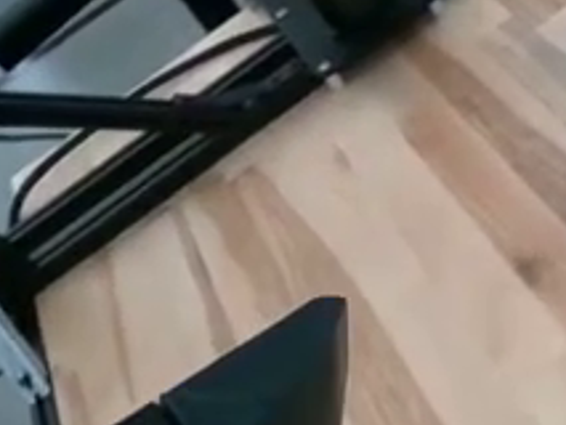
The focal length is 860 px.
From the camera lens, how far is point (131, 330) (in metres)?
0.689

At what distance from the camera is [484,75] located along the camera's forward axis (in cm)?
64.8

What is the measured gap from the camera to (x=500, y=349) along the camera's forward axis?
500 mm

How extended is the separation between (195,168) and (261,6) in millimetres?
165

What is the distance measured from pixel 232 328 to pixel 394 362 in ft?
0.462

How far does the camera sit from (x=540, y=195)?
1.807ft

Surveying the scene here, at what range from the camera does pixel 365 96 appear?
709 millimetres

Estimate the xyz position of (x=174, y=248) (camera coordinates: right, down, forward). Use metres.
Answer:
(-0.083, 0.028, 0.722)

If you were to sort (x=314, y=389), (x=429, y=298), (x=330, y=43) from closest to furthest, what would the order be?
1. (x=314, y=389)
2. (x=429, y=298)
3. (x=330, y=43)

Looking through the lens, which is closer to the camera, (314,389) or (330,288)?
(314,389)

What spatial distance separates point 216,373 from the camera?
8.5 cm

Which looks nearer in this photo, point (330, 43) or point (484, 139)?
point (484, 139)

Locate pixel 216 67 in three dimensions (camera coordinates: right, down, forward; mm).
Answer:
(-59, -137, 840)

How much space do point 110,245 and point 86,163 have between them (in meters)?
0.116

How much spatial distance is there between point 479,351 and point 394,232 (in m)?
0.123

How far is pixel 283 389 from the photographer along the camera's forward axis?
7.9 centimetres

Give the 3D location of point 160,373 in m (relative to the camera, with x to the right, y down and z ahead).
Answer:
(-0.083, 0.114, 0.645)

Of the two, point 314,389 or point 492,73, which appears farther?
point 492,73

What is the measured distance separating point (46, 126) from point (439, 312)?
0.339 metres

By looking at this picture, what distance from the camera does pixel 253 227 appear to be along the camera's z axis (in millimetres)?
686

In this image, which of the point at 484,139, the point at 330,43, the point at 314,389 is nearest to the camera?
the point at 314,389

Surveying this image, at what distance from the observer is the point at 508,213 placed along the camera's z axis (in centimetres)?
55.6

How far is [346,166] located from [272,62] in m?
0.156
